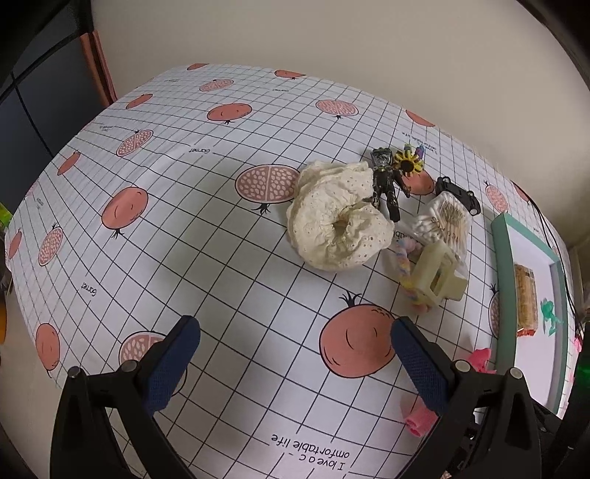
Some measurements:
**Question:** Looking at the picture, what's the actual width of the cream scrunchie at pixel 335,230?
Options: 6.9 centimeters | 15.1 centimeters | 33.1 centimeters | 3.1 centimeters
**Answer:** 6.9 centimeters

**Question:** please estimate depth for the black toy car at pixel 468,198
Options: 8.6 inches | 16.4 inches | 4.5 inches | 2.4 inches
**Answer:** 8.6 inches

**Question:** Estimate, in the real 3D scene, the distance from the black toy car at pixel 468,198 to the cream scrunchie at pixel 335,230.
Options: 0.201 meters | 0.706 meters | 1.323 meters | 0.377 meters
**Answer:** 0.201 meters

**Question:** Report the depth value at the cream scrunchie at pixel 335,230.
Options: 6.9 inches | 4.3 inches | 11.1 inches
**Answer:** 6.9 inches

